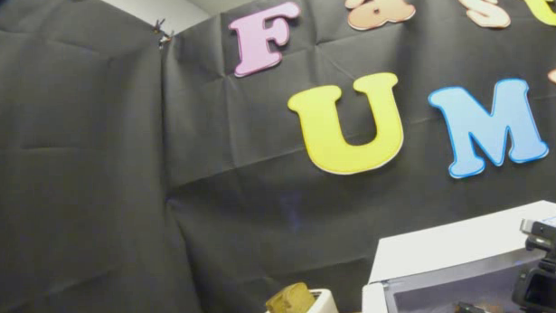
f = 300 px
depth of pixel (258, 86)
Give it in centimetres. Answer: In camera coordinates, pixel (258, 86) has a depth of 98.2 cm.
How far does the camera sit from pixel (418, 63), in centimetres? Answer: The estimated depth of pixel (418, 63) from the camera is 82.3 cm.
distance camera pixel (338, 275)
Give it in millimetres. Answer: The distance between the lens and pixel (338, 275) is 724 mm.
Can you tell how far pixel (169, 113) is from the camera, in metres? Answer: Pixel (169, 113) lies at roughly 1.012 m from the camera.
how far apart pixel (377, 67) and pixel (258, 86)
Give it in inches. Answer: Pixel (377, 67) and pixel (258, 86) are 15.9 in apart.
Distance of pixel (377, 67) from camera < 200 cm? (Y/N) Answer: Y
